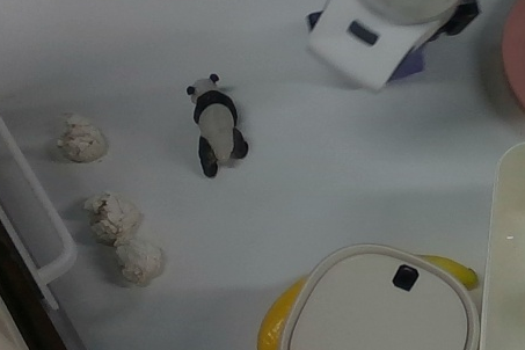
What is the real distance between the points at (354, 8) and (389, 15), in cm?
2.9
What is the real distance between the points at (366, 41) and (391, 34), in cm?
1.8
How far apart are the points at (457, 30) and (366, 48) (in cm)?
18.3
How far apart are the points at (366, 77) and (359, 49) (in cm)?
2.0
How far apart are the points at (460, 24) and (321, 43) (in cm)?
18.4
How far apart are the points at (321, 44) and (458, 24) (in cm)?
18.3
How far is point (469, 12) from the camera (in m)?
0.843
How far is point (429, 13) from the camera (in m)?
0.698
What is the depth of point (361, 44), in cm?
71.8
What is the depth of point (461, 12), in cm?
84.7
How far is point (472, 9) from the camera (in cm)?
84.1
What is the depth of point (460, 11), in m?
0.850
